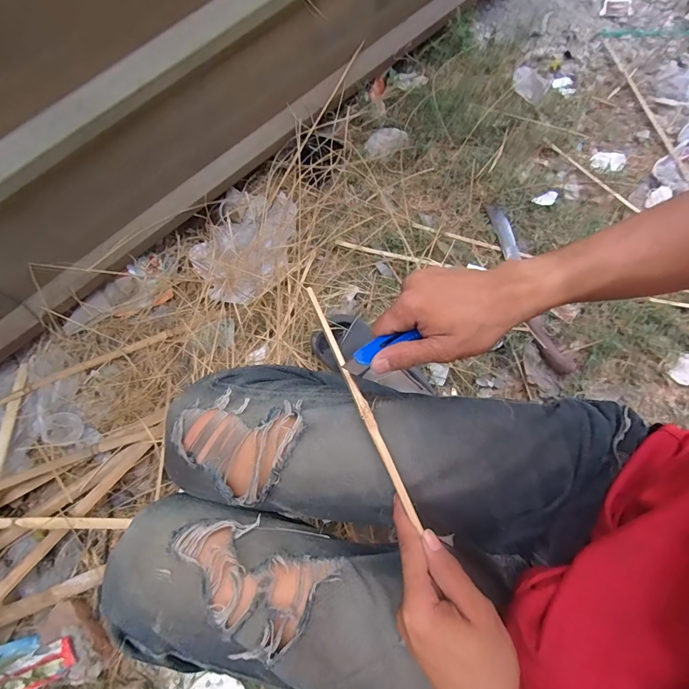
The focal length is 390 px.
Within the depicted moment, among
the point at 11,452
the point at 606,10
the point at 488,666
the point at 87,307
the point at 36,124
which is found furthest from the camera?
the point at 606,10

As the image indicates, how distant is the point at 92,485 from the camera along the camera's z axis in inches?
29.99

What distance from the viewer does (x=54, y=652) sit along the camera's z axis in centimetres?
65.4

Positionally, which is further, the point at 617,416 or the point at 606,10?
the point at 606,10

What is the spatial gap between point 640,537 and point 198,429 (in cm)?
36.5

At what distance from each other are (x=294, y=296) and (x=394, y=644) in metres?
0.639

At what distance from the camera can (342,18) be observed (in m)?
0.834

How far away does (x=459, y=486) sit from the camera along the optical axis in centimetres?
36.3

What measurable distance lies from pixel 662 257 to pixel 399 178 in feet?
2.361

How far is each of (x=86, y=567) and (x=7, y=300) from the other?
532mm

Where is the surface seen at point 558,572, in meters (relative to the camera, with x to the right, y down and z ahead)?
(0.184, 0.196, 0.340)

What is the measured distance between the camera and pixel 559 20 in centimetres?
105.6

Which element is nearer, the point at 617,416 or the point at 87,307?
the point at 617,416

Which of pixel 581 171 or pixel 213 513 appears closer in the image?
pixel 213 513

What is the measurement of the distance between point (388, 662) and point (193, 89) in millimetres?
977

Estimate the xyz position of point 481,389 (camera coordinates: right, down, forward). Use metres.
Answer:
(0.279, 0.091, 0.800)

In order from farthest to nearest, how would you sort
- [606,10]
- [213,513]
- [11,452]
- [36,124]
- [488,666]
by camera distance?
[606,10]
[11,452]
[36,124]
[213,513]
[488,666]

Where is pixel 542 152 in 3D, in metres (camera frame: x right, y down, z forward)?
(0.465, -0.450, 0.926)

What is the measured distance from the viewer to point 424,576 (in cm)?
30.1

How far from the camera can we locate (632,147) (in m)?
0.927

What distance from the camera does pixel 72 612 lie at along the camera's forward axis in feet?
2.261

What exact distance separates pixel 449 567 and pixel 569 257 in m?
0.270

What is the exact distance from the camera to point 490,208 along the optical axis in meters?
0.887
